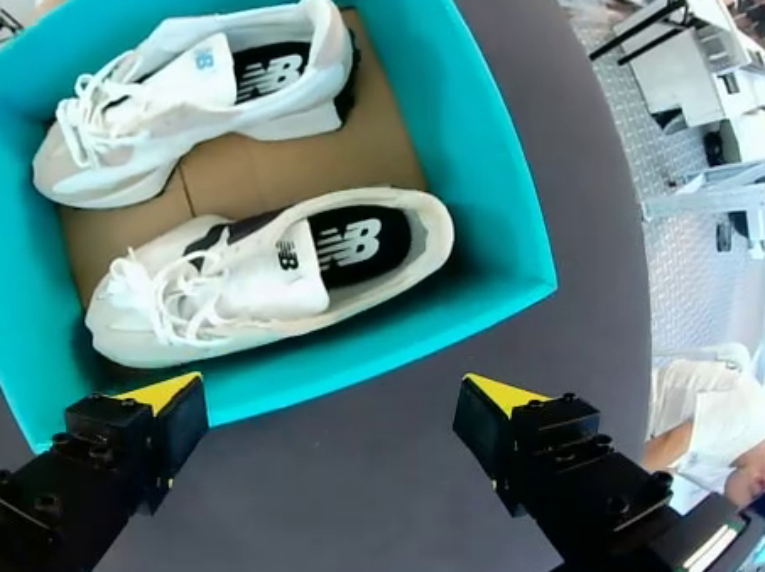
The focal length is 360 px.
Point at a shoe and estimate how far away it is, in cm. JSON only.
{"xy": [220, 287], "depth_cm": 20.8}
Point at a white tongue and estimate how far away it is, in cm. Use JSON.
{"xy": [277, 284], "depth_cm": 20.1}
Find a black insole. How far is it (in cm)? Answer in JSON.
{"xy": [363, 240], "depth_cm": 26.4}
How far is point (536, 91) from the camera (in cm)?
33.6
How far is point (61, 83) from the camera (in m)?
0.227
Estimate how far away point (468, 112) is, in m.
0.210
